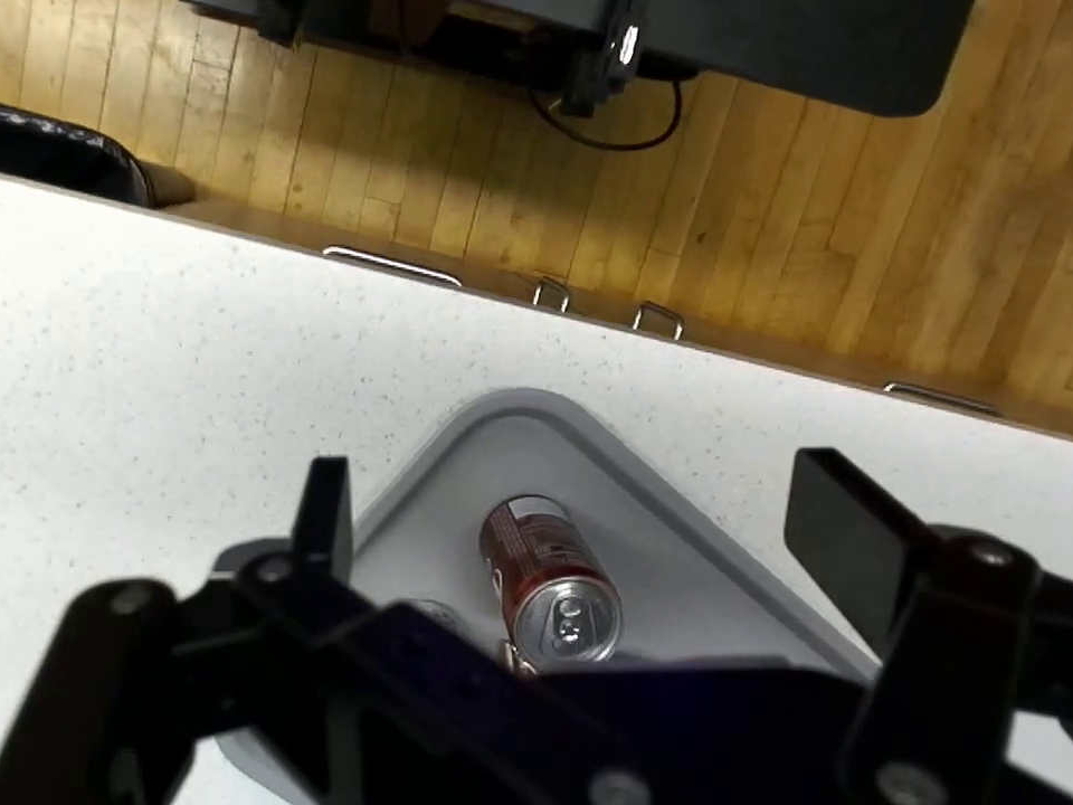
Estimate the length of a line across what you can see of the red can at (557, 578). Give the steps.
True size: about 5.2 cm
Endpoints: (498, 599), (598, 564)
Apparent size = sqrt((598 - 498)^2 + (599 - 564)^2) = 106 px
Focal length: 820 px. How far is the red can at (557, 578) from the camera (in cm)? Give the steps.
Distance = focal length * true size / apparent size = 820 * 5.2 / 106 = 40.2 cm
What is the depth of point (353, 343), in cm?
45.8
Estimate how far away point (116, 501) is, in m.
0.470
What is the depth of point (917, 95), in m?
0.494
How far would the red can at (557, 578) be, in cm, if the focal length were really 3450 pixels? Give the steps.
Distance = focal length * true size / apparent size = 3450 * 5.2 / 106 = 169.2 cm
